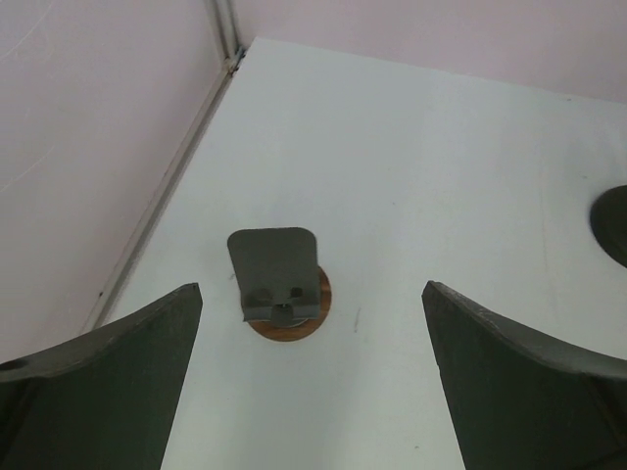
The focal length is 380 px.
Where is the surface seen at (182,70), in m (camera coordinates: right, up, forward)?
(-0.175, 0.219, 0.495)

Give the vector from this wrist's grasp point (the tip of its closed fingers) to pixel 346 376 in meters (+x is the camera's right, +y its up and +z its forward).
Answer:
(0.030, -0.114, 0.213)

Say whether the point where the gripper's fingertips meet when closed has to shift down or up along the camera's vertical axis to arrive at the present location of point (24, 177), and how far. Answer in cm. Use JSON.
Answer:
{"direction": "up", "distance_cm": 6.8}

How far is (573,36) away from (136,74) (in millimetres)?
513

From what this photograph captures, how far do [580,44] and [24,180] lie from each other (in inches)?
24.21

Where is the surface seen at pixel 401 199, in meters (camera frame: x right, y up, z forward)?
(0.099, 0.045, 0.448)

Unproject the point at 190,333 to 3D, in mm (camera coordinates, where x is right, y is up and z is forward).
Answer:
(-46, -35, 139)

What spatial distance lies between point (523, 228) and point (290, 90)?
0.345 metres

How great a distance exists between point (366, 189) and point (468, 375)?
363 mm

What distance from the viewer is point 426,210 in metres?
0.442

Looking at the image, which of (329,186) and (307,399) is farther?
(329,186)

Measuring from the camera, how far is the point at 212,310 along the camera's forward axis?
39.0 cm

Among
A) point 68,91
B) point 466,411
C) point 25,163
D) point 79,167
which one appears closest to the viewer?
point 466,411

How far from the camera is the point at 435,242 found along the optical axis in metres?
0.425

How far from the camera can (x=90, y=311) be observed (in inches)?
16.73

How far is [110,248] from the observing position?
0.439 m

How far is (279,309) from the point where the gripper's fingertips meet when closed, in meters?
0.179

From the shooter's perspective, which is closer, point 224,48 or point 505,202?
point 505,202

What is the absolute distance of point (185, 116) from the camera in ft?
1.732

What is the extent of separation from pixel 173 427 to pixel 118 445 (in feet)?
0.960

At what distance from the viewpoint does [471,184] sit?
458 mm

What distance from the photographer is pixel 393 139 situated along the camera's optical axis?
19.21 inches

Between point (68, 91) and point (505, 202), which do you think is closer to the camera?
point (68, 91)

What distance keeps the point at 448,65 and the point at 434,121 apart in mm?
100

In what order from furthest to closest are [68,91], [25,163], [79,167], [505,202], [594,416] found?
[505,202], [79,167], [68,91], [25,163], [594,416]

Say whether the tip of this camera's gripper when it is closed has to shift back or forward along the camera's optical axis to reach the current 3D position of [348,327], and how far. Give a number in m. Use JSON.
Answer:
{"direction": "forward", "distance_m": 0.233}

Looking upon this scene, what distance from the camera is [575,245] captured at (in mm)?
423
